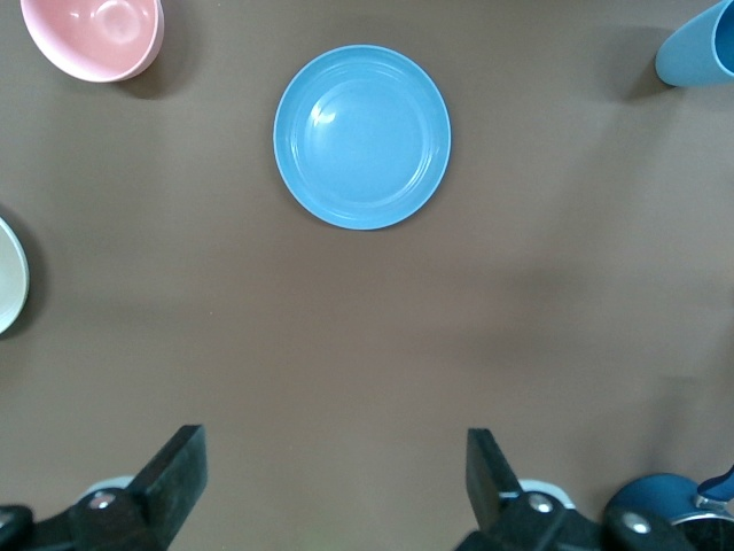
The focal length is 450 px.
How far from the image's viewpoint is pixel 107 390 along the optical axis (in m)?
0.600

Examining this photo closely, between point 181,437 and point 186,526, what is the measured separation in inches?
25.31

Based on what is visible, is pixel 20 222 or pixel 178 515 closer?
pixel 178 515

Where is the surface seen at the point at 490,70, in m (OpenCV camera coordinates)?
(0.137, -0.235, 0.501)

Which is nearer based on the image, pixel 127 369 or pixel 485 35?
pixel 485 35

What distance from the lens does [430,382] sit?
59.3cm

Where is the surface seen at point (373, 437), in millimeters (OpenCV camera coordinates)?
(5, 222, 614)

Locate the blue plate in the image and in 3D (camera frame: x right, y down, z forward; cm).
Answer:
(362, 137), at (-0.8, -16.3, 51.5)

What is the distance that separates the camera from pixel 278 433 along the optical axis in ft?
2.013

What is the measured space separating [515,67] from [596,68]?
9.3 centimetres

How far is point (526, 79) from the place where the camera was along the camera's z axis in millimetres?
503

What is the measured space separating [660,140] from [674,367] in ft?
0.973

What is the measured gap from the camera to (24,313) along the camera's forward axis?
1.886 feet

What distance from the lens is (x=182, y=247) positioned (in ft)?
1.814

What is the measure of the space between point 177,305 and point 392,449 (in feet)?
1.147

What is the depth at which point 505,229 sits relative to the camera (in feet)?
1.783

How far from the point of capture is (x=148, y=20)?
0.473 m

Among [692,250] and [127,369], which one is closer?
[692,250]
